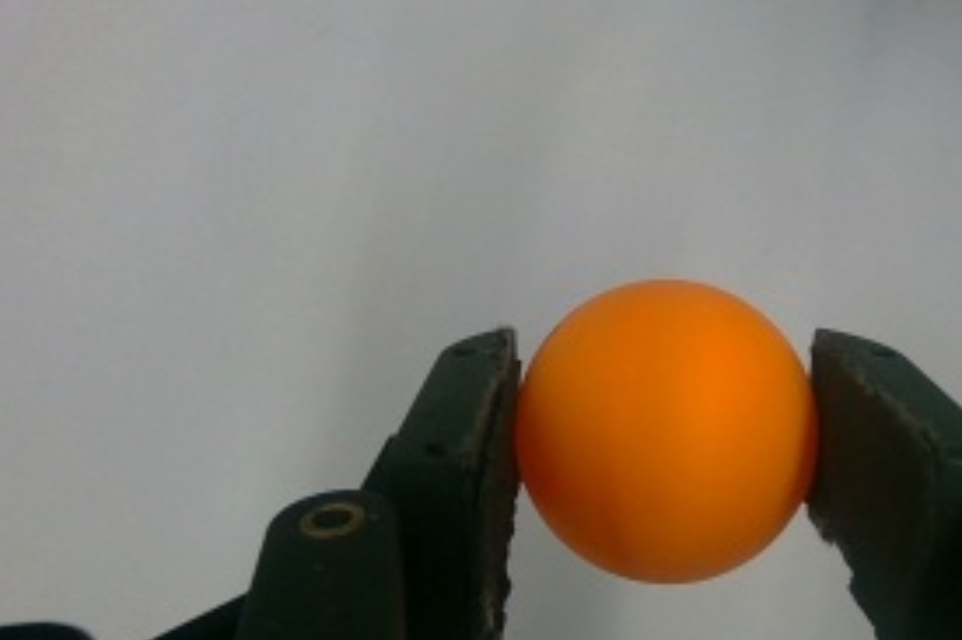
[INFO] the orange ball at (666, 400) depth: 3.1 inches
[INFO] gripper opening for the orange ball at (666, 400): 1.3 inches
